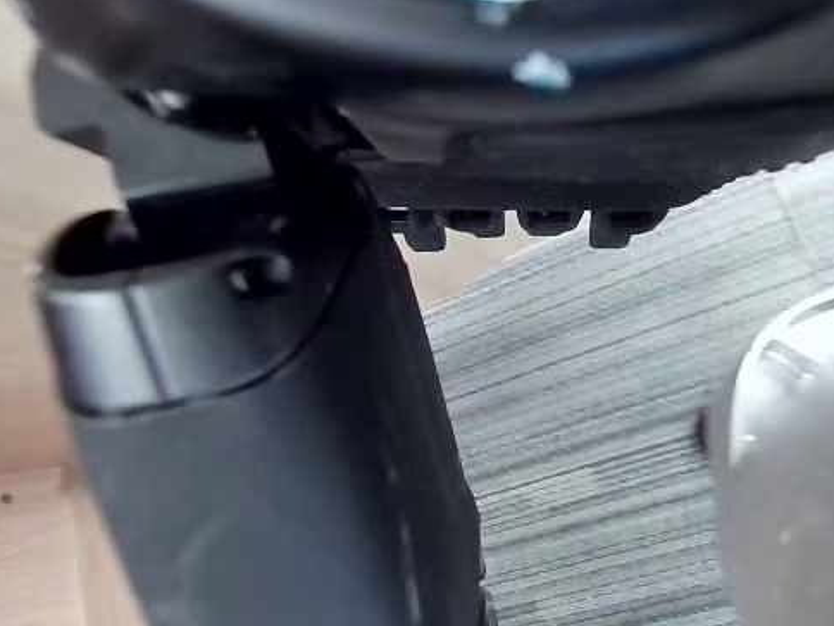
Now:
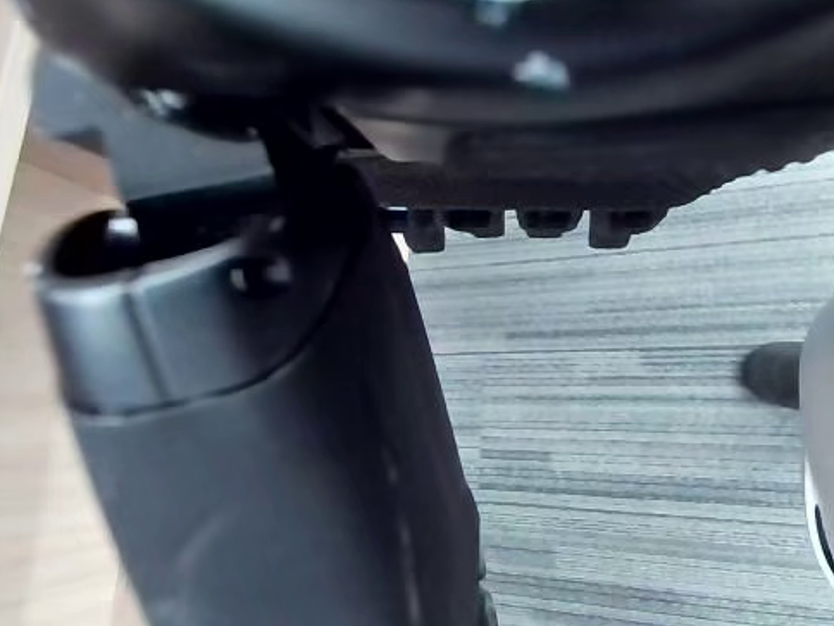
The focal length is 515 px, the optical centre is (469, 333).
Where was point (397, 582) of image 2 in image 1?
on the gripper
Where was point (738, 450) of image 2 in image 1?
[717, 549]
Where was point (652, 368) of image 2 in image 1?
[608, 482]
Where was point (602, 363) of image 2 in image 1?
[556, 489]
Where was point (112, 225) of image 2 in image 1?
on the gripper
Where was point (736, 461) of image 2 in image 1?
[719, 561]
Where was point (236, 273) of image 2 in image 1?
on the gripper
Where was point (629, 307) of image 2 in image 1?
[565, 423]
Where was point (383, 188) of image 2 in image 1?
on the gripper
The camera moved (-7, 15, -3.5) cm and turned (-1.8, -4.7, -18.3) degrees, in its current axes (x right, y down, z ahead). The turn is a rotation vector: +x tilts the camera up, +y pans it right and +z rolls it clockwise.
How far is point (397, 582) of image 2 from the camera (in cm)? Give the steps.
Match in image 1: it moves with the camera, so can't triangulate
Depth by eye ≈ 5.3 cm
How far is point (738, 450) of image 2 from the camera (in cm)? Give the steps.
Match in image 1: (717, 549)
Lens distortion: small
Without the rotation = (717, 549) rotated by (1.8, 4.7, 18.3) degrees = (685, 613)
Shift in y = 613 - 450 = 163 px
Pixels from centre = 613 - 333 = 280 px
Depth = (focal length * move down - pixels from centre * move ahead) / shift = (515 * 15 - 280 * (-3.5)) / 163 = (7725 - (-980)) / 163 = 8705 / 163 = 53.4 cm
